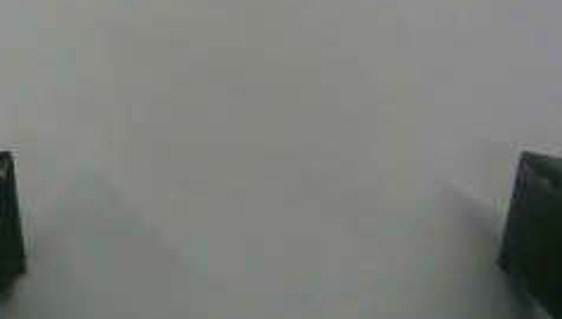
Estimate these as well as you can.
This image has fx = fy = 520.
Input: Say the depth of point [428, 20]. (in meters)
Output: 0.130 m
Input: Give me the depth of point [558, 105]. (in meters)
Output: 0.127 m
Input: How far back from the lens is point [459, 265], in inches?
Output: 4.4 in
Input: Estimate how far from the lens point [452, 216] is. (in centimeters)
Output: 11.5 cm
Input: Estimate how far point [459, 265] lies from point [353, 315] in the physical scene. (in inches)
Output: 1.0 in
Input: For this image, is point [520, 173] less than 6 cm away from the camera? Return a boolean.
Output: False
